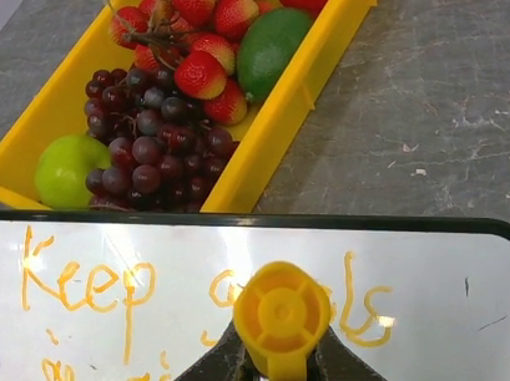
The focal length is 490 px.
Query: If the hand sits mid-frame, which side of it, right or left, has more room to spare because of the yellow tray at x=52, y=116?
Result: Right
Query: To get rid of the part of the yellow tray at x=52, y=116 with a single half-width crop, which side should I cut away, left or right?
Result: Left
